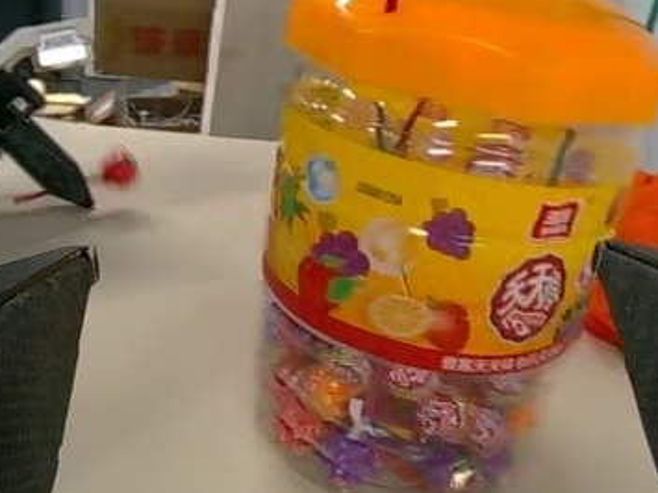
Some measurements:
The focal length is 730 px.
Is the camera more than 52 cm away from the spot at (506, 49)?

No.

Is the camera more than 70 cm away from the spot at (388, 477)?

No.

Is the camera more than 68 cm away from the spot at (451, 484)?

No.

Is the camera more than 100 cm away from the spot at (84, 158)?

No.

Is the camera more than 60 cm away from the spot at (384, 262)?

No.

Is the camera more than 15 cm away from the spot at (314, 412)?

Yes.

